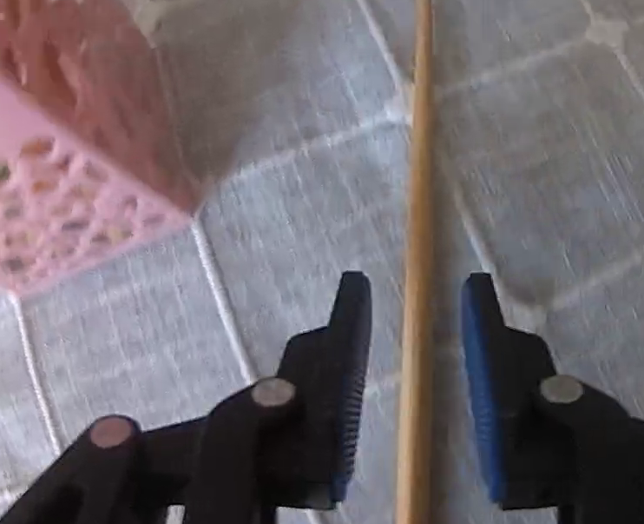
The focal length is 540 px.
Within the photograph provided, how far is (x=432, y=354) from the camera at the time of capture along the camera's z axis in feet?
0.46

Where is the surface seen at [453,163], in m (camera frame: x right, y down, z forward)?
(0.037, -0.028, 0.146)

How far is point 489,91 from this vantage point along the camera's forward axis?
0.484 ft

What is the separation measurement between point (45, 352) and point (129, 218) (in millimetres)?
60

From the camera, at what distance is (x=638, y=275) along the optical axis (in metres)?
0.13

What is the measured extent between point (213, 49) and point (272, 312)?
3.36 inches

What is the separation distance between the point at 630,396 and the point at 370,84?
120mm

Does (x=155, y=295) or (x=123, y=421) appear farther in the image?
(x=155, y=295)

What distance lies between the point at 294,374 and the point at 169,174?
0.08m

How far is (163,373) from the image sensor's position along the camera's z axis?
148mm

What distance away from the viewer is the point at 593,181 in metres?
0.14

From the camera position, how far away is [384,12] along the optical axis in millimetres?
155

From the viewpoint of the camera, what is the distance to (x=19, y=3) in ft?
0.24

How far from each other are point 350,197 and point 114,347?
0.275 ft

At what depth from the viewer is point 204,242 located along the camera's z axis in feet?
0.50

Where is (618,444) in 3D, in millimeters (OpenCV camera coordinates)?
(41, 29, 66)

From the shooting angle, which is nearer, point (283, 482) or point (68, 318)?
point (283, 482)

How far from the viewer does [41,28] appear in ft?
0.27

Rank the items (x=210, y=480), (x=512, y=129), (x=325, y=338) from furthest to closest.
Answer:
(x=512, y=129) > (x=325, y=338) > (x=210, y=480)

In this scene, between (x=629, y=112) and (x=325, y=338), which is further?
(x=629, y=112)

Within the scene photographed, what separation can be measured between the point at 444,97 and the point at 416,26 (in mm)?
27

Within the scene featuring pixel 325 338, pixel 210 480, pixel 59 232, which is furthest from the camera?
pixel 59 232

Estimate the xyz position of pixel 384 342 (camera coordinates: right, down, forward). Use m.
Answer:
(0.016, 0.022, 0.142)
